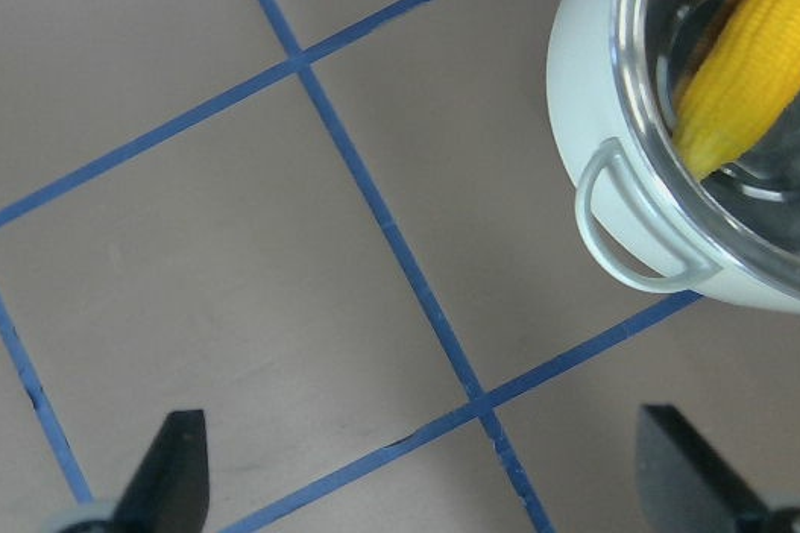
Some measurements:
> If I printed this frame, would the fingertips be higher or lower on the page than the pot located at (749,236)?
lower
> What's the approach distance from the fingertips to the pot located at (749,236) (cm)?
13.4
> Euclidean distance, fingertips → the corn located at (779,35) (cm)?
29.0
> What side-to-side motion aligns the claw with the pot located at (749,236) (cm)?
right 14.9
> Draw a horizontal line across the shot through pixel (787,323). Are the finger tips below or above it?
below
